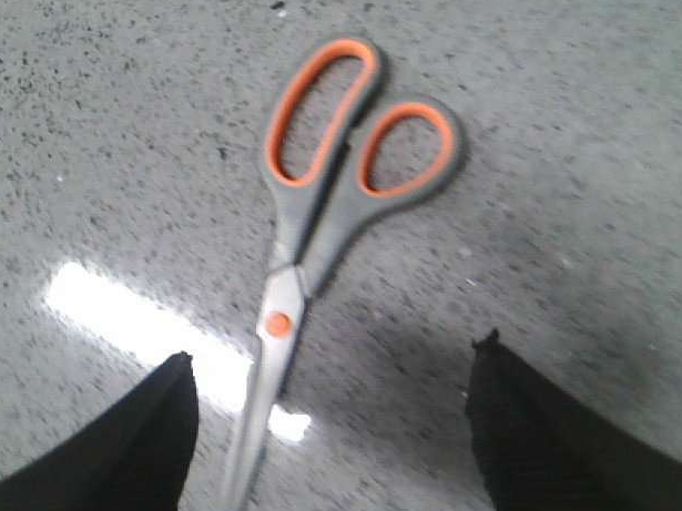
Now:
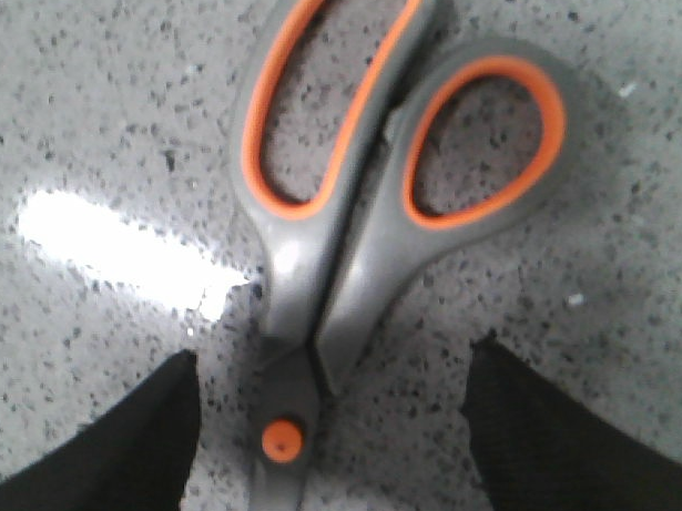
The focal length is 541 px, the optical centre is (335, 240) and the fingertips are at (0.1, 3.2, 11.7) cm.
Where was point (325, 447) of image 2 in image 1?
[303, 338]
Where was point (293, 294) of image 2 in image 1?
[289, 232]
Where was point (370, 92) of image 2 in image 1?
[341, 118]
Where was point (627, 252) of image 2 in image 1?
[497, 224]
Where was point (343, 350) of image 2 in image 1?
[317, 270]
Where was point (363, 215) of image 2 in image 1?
[333, 188]
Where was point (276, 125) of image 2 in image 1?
[287, 137]
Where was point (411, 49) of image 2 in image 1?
[366, 96]
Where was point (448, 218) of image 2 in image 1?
[385, 192]
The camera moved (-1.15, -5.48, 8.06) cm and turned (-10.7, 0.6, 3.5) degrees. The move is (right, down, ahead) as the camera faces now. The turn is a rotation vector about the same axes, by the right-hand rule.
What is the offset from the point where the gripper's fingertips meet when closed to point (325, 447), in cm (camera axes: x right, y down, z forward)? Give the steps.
Match in image 1: (303, 338)
Lens distortion: small
With the camera's turn undone = (303, 338) rotated by (10.7, -0.6, -3.5) degrees = (301, 238)
Shift in y = 238 − 447 = -209 px
Pixels from centre = 238 − 240 = -2 px
Depth = (focal length × move down − pixels from centre × move ahead) / shift = (541 × (-5.48) − (-2) × 8.06) / (-209) = (-2964.68 − (-16.12)) / (-209) = -2948.56 / (-209) = 14.1 cm
Right of the camera = (x − centre x) × depth / focal length = (325 − 335) × 14.1 / 541 = -0.3 cm
Down from the camera = (y − centre y) × depth / focal length = (447 − 240) × 14.1 / 541 = 5.4 cm
Offset = (right, down, depth) − fingertips = (-0.3, 5.4, 14.1) − (0.1, 3.2, 11.7) = (-0.4, 2.2, 2.4) cm
Between the fingers? no
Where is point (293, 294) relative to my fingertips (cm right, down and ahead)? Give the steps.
Match in image 1: (289, 232)
Lens distortion: small
With the camera's turn undone = (289, 232) rotated by (10.7, -0.6, -3.5) degrees = (279, 133)
Shift in y = 133 − 294 = -161 px
Pixels from centre = 133 − 240 = -107 px
Depth = (focal length × move down − pixels from centre × move ahead) / shift = (541 × (-5.48) − (-107) × 8.06) / (-161) = (-2964.68 − (-862.42)) / (-161) = -2102.26 / (-161) = 13.1 cm
Right of the camera = (x − centre x) × depth / focal length = (293 − 335) × 13.1 / 541 = -1.0 cm
Down from the camera = (y − centre y) × depth / focal length = (294 − 240) × 13.1 / 541 = 1.3 cm
Offset = (right, down, depth) − fingertips = (-1.0, 1.3, 13.1) − (0.1, 3.2, 11.7) = (-1.1, -1.9, 1.4) cm
Between the fingers? no
